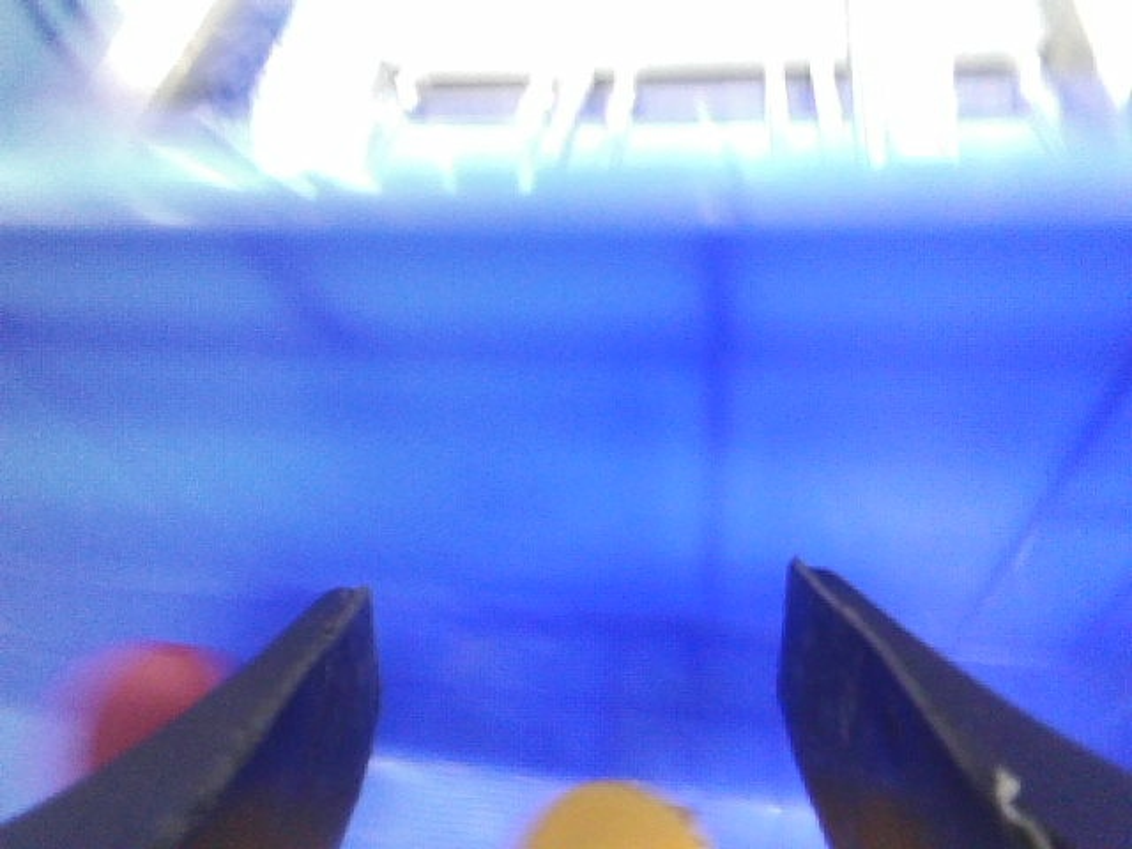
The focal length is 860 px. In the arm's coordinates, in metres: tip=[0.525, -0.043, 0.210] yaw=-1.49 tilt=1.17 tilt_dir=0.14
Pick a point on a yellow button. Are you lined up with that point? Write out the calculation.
Yellow button: at (611, 819)
Going straight down, the gripper lands at: (629, 830)
Offset right in the picture ~ -0.003 m
Offset up in the picture ~ 0.002 m
Picture right, in the arm's axes = (cos(yaw), sin(yaw)) = (cos(-1.49), sin(-1.49)) = (0.081, -0.997)
Picture up, in the arm's axes = (-sin(yaw), cos(yaw)) = (0.997, 0.081)
Move = offset right * picture right + offset up * picture up = -0.003 * (0.081, -0.997) + 0.002 * (0.997, 0.081) = (0.002, 0.003) m
New position = tip + move = (0.525, -0.043) + (0.002, 0.003) = (0.527, -0.040) m
Length of the move = sqrt(0.002**2 + 0.003**2) = 0.004 m
Lined up (within 0.02 m)? 0.004 < 0.02, so yes
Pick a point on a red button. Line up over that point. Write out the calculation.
Red button: at (133, 699)
Going straight down, the gripper lands at: (629, 830)
Offset right in the picture ~ -0.106 m
Offset up in the picture ~ 0.035 m
Picture right, in the arm's axes = (cos(yaw), sin(yaw)) = (cos(-1.49), sin(-1.49)) = (0.081, -0.997)
Picture up, in the arm's axes = (-sin(yaw), cos(yaw)) = (0.997, 0.081)
Move = offset right * picture right + offset up * picture up = -0.106 * (0.081, -0.997) + 0.035 * (0.997, 0.081) = (0.026, 0.109) m
New position = tip + move = (0.525, -0.043) + (0.026, 0.109) = (0.551, 0.066) m
Length of the move = sqrt(0.026**2 + 0.109**2) = 0.112 m
Lined up to begin with (within 0.02 m)? 0.112 >= 0.02, so no
